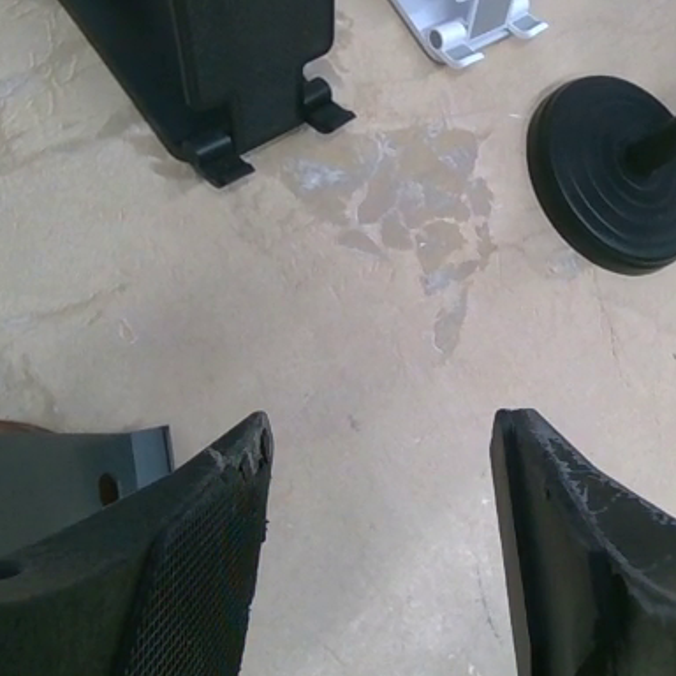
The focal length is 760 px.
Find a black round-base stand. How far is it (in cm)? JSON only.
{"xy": [625, 213], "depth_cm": 38.9}
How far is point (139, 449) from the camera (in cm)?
25.6
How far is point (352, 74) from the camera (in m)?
0.356
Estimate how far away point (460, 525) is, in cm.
31.7
